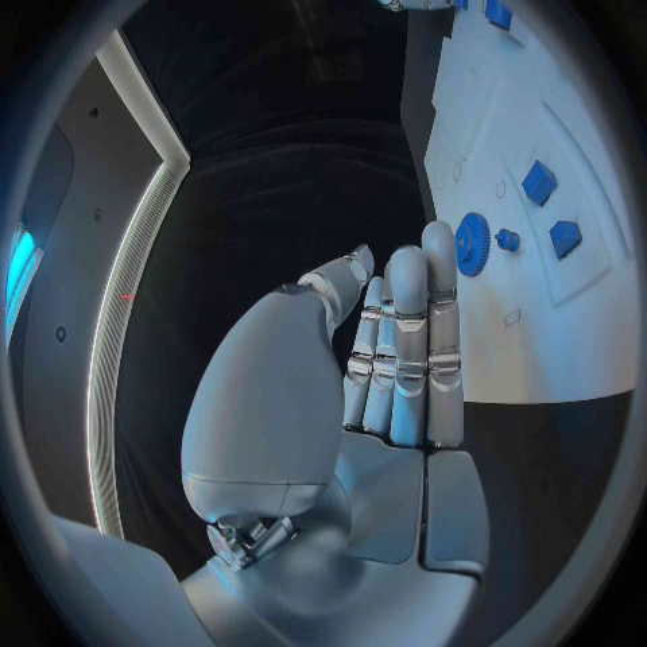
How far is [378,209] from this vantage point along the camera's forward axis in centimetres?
66.9

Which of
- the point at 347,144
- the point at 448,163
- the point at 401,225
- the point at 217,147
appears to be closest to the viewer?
the point at 448,163

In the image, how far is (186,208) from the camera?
0.976 metres

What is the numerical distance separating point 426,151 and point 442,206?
0.136 metres

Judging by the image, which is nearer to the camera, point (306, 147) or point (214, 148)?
point (306, 147)

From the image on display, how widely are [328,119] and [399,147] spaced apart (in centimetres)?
53.5

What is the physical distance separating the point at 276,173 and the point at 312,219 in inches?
15.37

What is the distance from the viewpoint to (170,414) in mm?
628

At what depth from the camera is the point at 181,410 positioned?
0.622 metres

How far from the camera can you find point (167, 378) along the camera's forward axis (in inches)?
26.40

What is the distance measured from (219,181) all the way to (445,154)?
4.259 feet

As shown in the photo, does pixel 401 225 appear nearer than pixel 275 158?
Yes

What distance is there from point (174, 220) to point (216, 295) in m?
0.840

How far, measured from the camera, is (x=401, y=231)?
2.069ft

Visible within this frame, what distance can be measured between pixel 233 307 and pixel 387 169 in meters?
0.859

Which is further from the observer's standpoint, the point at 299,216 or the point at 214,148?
the point at 214,148

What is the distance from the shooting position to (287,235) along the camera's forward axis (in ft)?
2.316

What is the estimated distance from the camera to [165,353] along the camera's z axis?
70.4 cm

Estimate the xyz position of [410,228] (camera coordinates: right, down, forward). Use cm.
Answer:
(33.0, -29.5, 62.9)

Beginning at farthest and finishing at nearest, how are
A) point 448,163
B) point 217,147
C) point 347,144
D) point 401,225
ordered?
point 217,147 > point 347,144 > point 401,225 > point 448,163

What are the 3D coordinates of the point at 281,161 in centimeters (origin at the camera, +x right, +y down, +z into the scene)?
(-25.2, -74.0, 86.8)

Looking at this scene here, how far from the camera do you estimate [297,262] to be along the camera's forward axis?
2.177 ft

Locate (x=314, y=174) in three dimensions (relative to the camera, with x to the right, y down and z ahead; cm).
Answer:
(-5.2, -58.1, 78.0)
